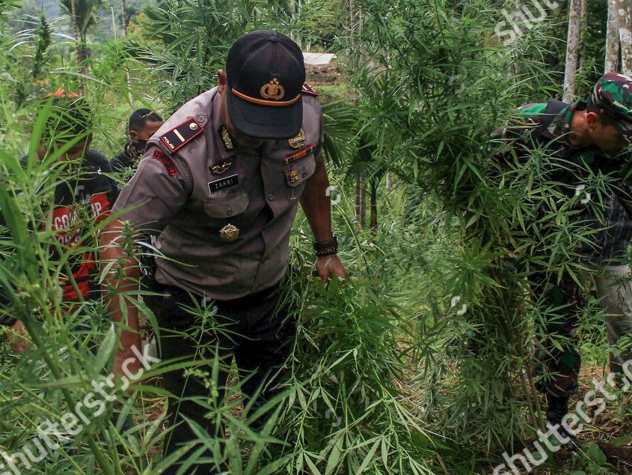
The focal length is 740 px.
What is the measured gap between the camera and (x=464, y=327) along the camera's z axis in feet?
9.53

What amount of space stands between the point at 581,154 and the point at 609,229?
2.04ft

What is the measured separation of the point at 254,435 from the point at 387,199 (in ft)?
6.68

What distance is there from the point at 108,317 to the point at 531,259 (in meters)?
1.56

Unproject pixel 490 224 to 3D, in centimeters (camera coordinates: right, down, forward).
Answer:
(65, -5, 274)

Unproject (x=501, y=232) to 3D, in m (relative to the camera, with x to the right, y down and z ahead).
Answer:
(0.71, -0.02, 2.79)

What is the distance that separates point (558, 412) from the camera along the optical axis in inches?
135

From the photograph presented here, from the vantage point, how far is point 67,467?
6.75 ft

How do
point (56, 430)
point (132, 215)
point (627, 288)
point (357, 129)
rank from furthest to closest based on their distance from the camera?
1. point (627, 288)
2. point (357, 129)
3. point (132, 215)
4. point (56, 430)

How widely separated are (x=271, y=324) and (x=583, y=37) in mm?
8758

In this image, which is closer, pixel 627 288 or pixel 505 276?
pixel 505 276

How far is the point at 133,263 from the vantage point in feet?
7.21

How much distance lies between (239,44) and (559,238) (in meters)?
1.37

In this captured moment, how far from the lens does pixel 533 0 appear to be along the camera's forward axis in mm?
2901

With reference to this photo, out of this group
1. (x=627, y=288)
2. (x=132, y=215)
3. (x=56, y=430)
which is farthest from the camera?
(x=627, y=288)

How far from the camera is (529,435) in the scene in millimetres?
3150

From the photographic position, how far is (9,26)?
108 inches

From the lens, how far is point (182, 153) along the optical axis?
245 cm

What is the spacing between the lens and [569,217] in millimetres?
3146

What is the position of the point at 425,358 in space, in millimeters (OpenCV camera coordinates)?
(452, 493, 3043)

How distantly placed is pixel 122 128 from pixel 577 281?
336cm

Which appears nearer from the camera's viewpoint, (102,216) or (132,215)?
(132,215)

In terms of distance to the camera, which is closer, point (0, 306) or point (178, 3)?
point (0, 306)
